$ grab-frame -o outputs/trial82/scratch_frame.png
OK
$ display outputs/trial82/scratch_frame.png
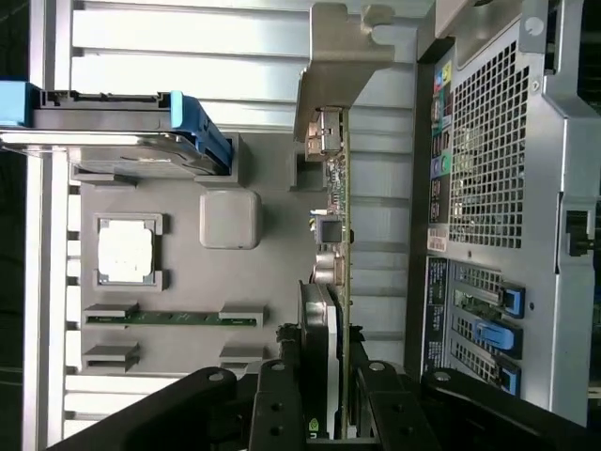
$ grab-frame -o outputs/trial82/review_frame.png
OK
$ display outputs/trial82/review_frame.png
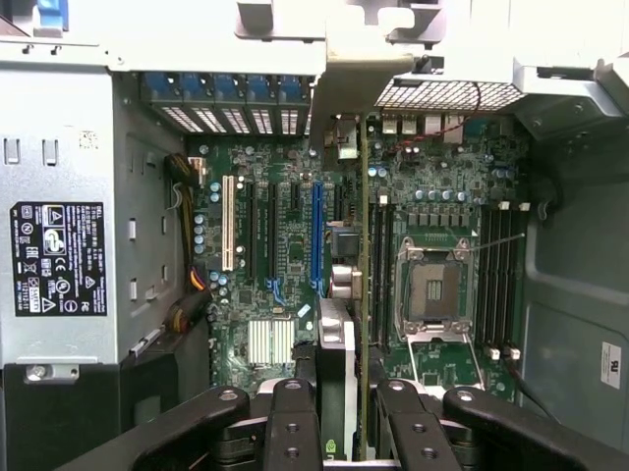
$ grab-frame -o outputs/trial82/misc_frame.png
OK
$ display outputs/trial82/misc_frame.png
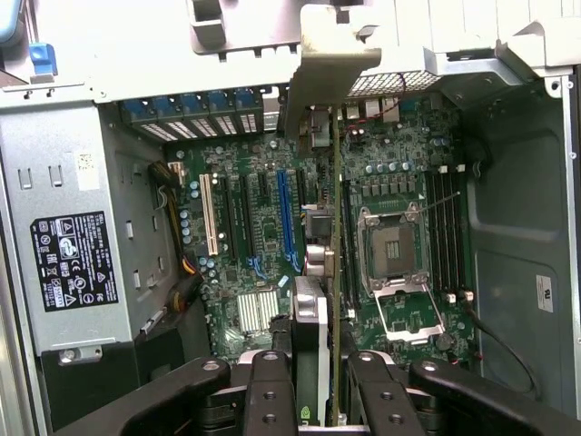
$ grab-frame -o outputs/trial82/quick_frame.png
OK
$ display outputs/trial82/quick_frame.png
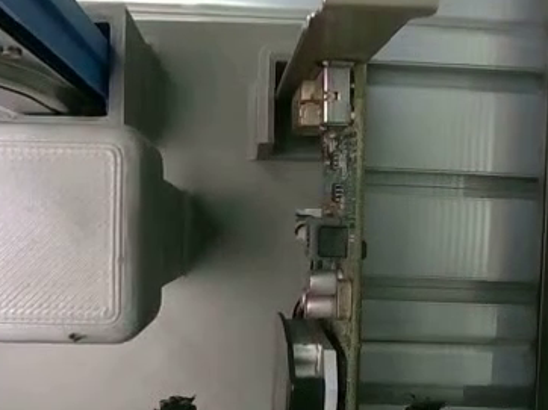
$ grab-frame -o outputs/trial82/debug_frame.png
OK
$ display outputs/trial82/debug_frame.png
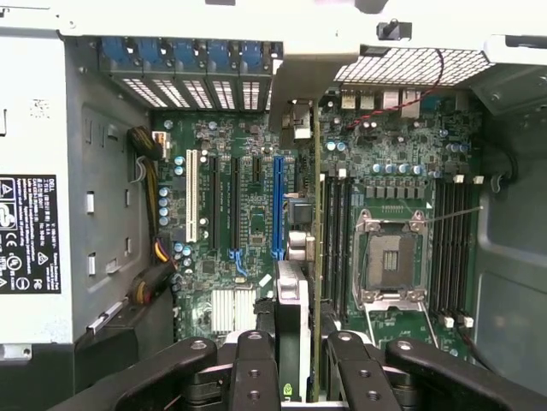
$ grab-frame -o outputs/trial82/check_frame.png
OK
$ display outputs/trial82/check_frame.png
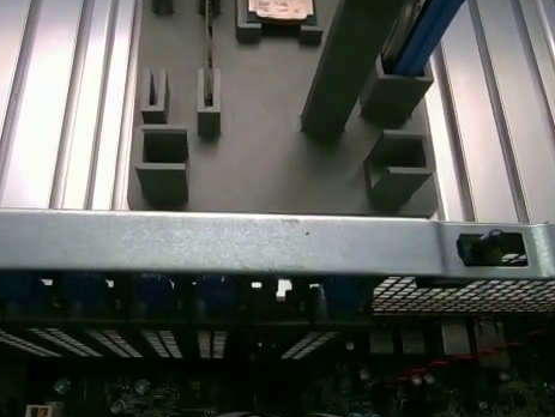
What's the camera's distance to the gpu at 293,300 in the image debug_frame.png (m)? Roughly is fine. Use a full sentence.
The gpu at 293,300 in the image debug_frame.png lies at roughly 0.13 m from the camera.
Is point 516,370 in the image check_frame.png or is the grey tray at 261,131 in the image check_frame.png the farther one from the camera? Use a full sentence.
Between point 516,370 in the image check_frame.png and the grey tray at 261,131 in the image check_frame.png, the greater distance from the camera belongs to the grey tray at 261,131 in the image check_frame.png.
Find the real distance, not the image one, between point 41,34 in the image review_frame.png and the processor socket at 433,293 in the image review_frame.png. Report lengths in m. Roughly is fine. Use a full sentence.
In the real scene, point 41,34 in the image review_frame.png and the processor socket at 433,293 in the image review_frame.png are separated by 0.36 m, point to point.
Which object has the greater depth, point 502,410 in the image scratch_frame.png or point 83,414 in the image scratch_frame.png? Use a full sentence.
Between point 83,414 in the image scratch_frame.png and point 502,410 in the image scratch_frame.png, the one that lies farther from the camera is point 83,414 in the image scratch_frame.png.
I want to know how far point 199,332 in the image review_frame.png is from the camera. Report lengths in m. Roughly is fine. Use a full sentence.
From the lens, point 199,332 in the image review_frame.png is about 0.32 m away.
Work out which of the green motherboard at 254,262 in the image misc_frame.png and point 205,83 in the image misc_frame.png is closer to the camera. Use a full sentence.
Out of the green motherboard at 254,262 in the image misc_frame.png and point 205,83 in the image misc_frame.png, closest to the camera is point 205,83 in the image misc_frame.png.
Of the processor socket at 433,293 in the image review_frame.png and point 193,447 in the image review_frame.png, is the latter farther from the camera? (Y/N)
N
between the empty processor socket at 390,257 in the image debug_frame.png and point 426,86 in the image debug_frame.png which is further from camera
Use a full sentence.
Of the empty processor socket at 390,257 in the image debug_frame.png and point 426,86 in the image debug_frame.png, the more remote from the camera is the empty processor socket at 390,257 in the image debug_frame.png.
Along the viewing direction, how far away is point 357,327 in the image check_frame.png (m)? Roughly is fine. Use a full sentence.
Looking through the camera, point 357,327 in the image check_frame.png is about 0.17 m away.
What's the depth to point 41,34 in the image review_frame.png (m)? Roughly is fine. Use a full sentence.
Measured from the camera, point 41,34 in the image review_frame.png is 0.21 m away.
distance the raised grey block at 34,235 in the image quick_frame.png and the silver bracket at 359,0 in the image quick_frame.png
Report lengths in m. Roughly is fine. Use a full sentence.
The direct distance between the raised grey block at 34,235 in the image quick_frame.png and the silver bracket at 359,0 in the image quick_frame.png works out to 0.06 m.
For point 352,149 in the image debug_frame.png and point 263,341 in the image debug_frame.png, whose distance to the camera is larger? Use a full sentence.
Of the two, point 352,149 in the image debug_frame.png and point 263,341 in the image debug_frame.png, the farther is point 352,149 in the image debug_frame.png.
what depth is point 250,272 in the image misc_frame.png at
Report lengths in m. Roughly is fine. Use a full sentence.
Point 250,272 in the image misc_frame.png has a depth from the camera of 0.40 m.
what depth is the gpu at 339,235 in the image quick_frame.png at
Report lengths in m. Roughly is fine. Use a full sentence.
From the lens, the gpu at 339,235 in the image quick_frame.png is about 0.15 m away.
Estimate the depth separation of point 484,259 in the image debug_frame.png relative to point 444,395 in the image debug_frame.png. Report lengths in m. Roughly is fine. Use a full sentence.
Point 484,259 in the image debug_frame.png is more remote from the camera than point 444,395 in the image debug_frame.png by 0.25 m.
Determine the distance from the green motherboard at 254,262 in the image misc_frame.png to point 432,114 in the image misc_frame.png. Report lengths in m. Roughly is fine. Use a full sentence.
The segment joining the green motherboard at 254,262 in the image misc_frame.png and point 432,114 in the image misc_frame.png has a length of 0.26 m.
